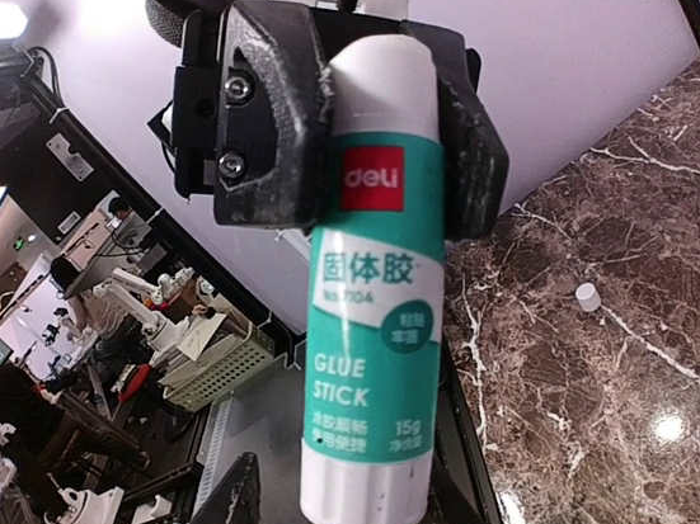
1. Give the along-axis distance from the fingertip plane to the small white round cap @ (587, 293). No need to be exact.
It's 0.29 meters.
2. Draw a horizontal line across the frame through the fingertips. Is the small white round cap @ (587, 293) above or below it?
The small white round cap @ (587, 293) appears above the fingertips in the frame.
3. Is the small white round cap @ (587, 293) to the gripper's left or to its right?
right
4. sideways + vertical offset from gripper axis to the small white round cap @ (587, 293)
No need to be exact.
Move the gripper 0.27 meters right and 0.13 meters down.
